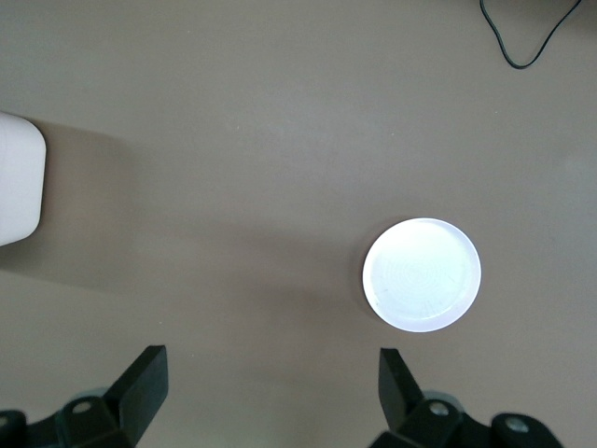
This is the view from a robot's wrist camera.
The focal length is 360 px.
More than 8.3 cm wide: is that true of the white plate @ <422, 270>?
yes
